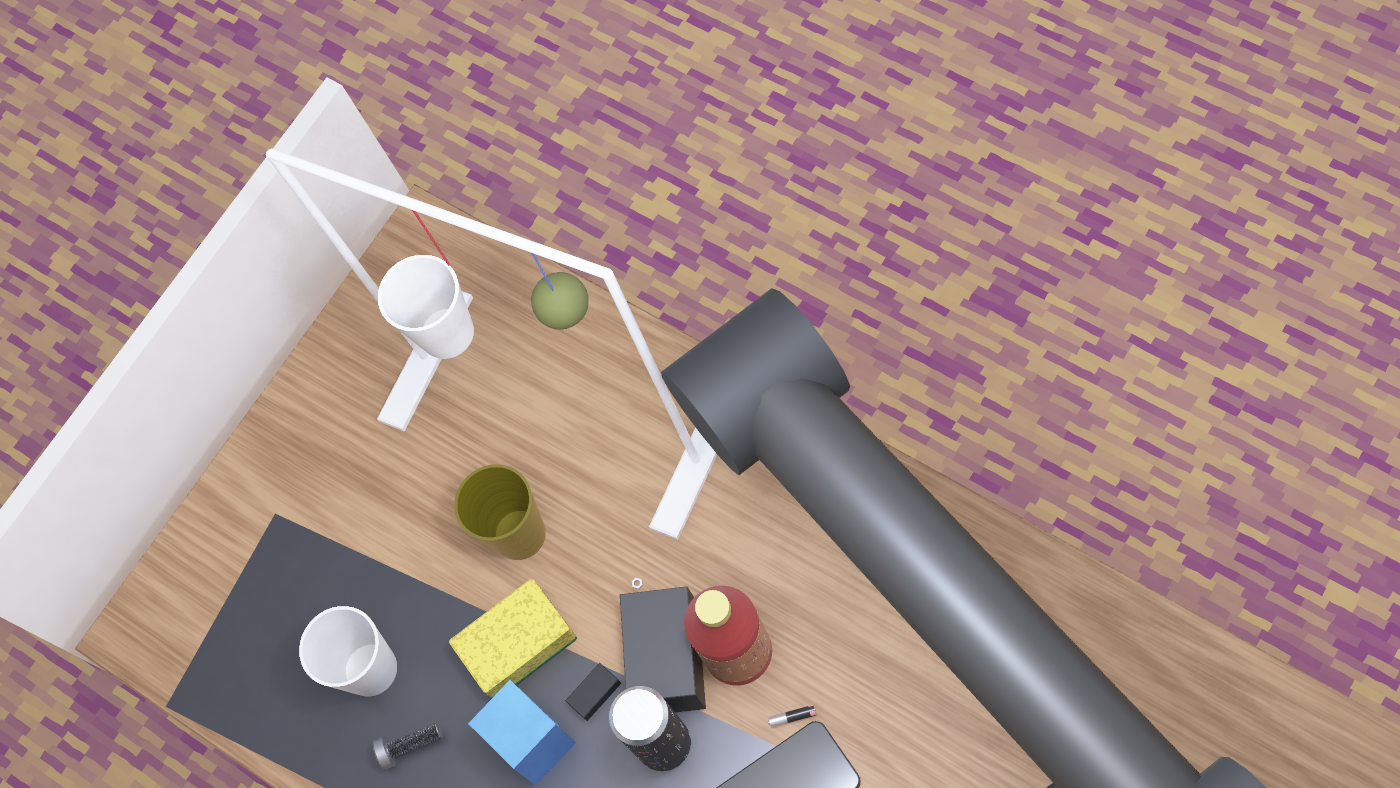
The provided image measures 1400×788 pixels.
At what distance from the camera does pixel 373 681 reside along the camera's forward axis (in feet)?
5.982

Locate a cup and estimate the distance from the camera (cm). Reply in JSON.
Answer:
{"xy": [424, 303], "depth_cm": 171.8}

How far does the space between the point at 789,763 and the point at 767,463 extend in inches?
17.50

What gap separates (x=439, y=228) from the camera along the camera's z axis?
2.053 meters

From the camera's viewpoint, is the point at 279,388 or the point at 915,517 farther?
the point at 279,388

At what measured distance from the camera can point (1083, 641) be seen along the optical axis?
1789 mm

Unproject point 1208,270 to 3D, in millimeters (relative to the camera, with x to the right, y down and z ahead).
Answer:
(752, -183, 2846)

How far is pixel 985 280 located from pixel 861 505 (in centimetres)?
156.6

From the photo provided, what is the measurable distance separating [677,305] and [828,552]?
3.775 feet

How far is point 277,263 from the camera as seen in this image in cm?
200.2

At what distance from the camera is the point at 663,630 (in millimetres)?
1789

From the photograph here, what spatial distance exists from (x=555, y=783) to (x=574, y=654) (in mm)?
124

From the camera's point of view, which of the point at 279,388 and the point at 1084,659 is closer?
the point at 1084,659

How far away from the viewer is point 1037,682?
1.297 meters

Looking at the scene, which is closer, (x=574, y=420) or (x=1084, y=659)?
(x=1084, y=659)

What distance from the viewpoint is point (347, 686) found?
179.2 cm

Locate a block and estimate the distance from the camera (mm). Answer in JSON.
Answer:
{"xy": [522, 733], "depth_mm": 1750}

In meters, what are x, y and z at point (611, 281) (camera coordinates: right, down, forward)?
(-0.069, -0.088, 1.498)

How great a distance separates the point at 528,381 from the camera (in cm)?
197.2
